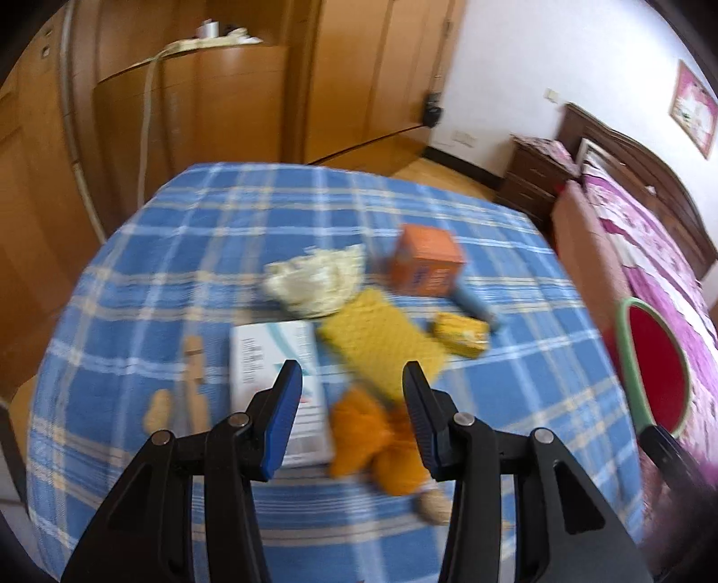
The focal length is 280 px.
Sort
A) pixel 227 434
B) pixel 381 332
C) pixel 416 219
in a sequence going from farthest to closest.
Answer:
pixel 416 219
pixel 381 332
pixel 227 434

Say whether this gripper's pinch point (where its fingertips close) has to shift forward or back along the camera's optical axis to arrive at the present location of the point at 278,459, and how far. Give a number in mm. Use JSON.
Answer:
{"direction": "back", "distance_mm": 58}

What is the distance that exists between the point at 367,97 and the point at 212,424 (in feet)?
3.683

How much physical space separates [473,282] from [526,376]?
0.108 m

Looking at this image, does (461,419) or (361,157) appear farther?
(361,157)

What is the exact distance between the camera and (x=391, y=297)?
0.227 metres

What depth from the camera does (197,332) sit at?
17.3 centimetres

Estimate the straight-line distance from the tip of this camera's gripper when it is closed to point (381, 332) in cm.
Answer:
5.9

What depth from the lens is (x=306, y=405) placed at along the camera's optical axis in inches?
5.48

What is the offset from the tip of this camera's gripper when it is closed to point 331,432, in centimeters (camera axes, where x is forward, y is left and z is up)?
(1.0, 1.3, -4.1)

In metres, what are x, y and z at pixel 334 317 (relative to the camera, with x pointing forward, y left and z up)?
(0.187, 0.014, -0.014)

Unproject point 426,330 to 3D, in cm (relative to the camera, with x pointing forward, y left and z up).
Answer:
(20.9, -5.5, -2.6)

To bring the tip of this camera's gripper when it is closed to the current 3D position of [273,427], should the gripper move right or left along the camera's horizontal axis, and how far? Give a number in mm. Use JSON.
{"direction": "left", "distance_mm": 25}

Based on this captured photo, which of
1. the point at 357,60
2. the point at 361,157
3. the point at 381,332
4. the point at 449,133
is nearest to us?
the point at 381,332

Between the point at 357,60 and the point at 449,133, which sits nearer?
the point at 357,60

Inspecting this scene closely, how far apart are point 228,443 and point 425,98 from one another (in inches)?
73.72

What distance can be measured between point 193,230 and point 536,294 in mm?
377

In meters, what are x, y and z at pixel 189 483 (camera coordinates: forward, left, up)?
(0.059, 0.051, -0.057)

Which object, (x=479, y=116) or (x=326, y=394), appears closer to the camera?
(x=326, y=394)

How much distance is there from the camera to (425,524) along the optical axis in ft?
0.380

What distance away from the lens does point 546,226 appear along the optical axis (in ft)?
4.989

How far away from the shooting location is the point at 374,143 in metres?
1.147

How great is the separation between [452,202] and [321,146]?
0.641m

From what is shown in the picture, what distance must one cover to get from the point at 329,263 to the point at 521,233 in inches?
12.86

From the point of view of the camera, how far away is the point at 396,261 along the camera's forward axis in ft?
0.752

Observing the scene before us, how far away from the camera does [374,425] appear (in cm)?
14.0

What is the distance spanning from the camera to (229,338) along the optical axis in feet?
0.581
